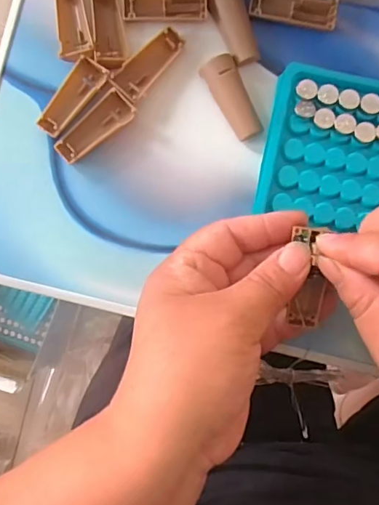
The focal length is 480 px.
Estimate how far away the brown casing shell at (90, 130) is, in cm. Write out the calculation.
Edges: (64, 160), (128, 98)
Real size ~ 5.1 cm
Apparent size = sqrt((128 - 64)**2 + (160 - 98)**2) = 89 px
Distance = focal length * real size / apparent size = 480 * 5.1 / 89 = 27.5 cm
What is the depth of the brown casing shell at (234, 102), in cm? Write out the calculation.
Edges: (211, 57), (252, 138)
Real size ~ 5.3 cm
Apparent size = sqrt((252 - 211)**2 + (138 - 57)**2) = 91 px
Distance = focal length * real size / apparent size = 480 * 5.3 / 91 = 28.0 cm
